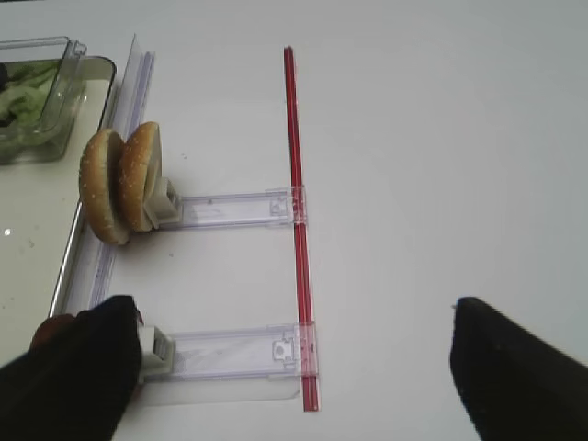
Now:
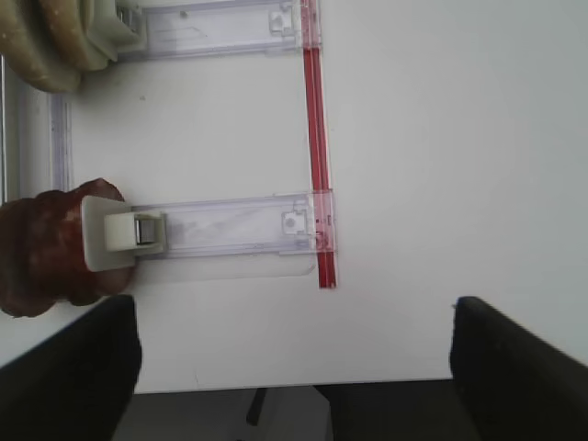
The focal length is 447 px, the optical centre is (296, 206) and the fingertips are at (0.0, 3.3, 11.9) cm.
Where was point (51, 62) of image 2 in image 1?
[116, 219]
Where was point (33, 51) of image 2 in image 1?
[109, 207]
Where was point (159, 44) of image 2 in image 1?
[190, 219]
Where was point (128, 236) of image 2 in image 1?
[148, 342]
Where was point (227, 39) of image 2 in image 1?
[239, 217]
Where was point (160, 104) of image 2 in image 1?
[184, 259]
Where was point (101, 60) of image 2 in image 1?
[148, 225]
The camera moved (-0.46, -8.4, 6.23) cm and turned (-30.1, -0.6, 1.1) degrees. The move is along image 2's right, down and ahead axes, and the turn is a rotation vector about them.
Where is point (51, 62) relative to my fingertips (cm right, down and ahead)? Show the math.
Same point in image 1: (116, 219)
Lens distortion: small
Corrected for the turn = (116, 219) rotated by (30.1, 0.6, -1.1) degrees = (96, -31)
Disparity in y = -31 − 62 = -93 px
Pixels from centre = -31 − 206 = -237 px
Depth = (focal length × move down − pixels from centre × move ahead) ÷ disparity = (447 × (-8.4) − (-237) × 6.23) ÷ (-93) = (-3754.8 − (-1476.51)) ÷ (-93) = -2278.29 ÷ (-93) = 24.5 cm
Right of the camera ≈ -13.3 cm
Down from the camera ≈ -7.7 cm
Offset = (right, down, depth) − fingertips = (-13.3, -7.7, 24.5) − (0.0, 3.3, 11.9) = (-13.3, -11.0, 12.6) cm
Would the fingertips close on that exact spot? no
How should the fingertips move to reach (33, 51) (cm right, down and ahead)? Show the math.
Same point in image 1: (109, 207)
Lens distortion: small
Corrected for the turn = (109, 207) rotated by (30.1, 0.6, -1.1) degrees = (84, -47)
Disparity in y = -47 − 51 = -98 px
Pixels from centre = -47 − 206 = -253 px
Depth = (focal length × move down − pixels from centre × move ahead) ÷ disparity = (447 × (-8.4) − (-253) × 6.23) ÷ (-98) = (-3754.8 − (-1576.19)) ÷ (-98) = -2178.61 ÷ (-98) = 22.2 cm
Right of the camera = (x − centre x) × depth ÷ focal length = (33 − 296) × 22.2 ÷ 447 = -13.1 cm
Down from the camera = (y − centre y) × depth ÷ focal length = (51 − 206) × 22.2 ÷ 447 = -7.7 cm
Offset = (right, down, depth) − fingertips = (-13.1, -7.7, 22.2) − (0.0, 3.3, 11.9) = (-13.1, -11.0, 10.3) cm
Would the fingertips close on that exact spot? no
